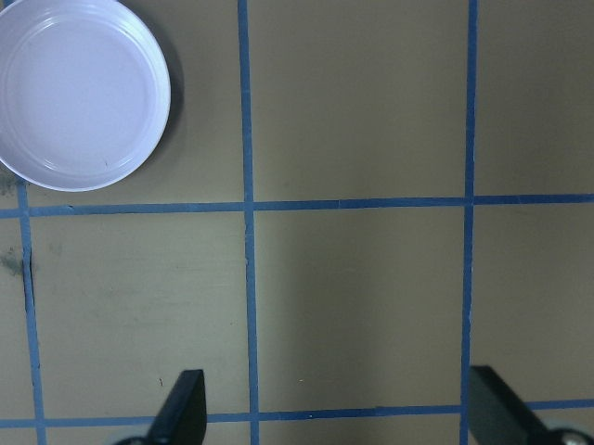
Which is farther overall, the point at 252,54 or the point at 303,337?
the point at 303,337

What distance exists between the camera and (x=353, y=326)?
0.48 m

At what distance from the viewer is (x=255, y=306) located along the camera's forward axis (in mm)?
477

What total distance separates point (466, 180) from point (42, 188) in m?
0.46

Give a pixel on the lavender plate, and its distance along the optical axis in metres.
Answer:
(80, 87), 0.447 metres

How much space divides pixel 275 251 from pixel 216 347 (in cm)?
12.6

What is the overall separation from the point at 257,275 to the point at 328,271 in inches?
3.07

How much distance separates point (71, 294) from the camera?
1.542 feet

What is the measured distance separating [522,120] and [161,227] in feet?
1.34

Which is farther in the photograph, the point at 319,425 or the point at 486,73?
the point at 319,425

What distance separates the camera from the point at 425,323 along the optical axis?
484mm

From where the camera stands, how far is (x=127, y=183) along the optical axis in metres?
0.46

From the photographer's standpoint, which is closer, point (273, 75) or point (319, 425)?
point (273, 75)

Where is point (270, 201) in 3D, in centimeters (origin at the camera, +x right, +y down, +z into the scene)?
(-3.4, -2.0, 46.6)

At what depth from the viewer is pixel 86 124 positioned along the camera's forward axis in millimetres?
451

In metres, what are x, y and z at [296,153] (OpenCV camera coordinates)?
(-0.006, -0.072, 0.462)

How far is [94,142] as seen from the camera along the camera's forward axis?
453mm

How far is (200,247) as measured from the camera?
0.47m
